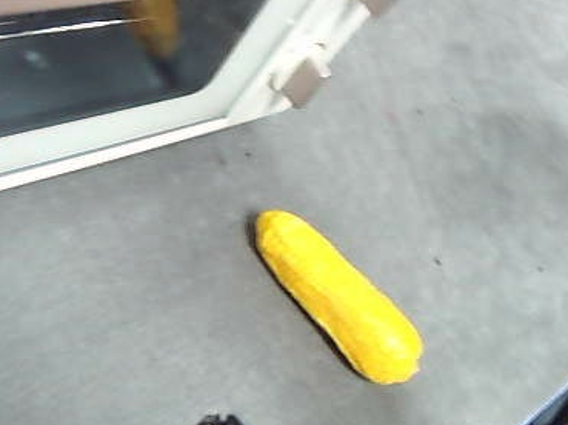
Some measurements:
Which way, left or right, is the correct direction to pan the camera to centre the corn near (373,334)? right
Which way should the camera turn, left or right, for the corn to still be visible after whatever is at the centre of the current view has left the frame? right
